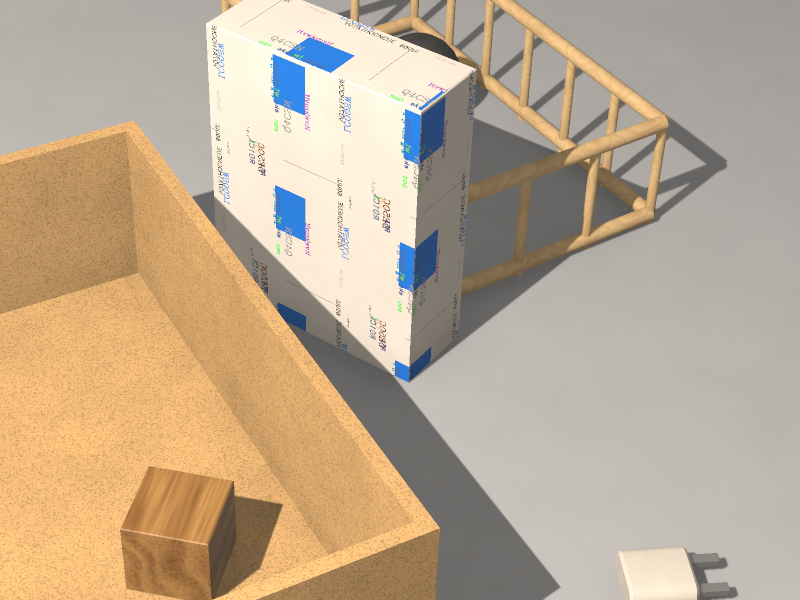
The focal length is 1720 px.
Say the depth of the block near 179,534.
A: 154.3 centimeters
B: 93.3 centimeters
B

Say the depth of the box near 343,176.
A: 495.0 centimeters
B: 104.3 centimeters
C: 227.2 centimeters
B

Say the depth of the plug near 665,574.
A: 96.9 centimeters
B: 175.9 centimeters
A

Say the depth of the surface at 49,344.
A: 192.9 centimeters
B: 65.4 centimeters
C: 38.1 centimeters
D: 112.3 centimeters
D

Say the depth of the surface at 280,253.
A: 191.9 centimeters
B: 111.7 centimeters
B

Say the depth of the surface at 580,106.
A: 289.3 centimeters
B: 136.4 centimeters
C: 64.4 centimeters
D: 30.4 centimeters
B

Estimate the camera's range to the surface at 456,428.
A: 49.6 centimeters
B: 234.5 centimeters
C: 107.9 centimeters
C

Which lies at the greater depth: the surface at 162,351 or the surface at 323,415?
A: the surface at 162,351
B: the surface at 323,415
A

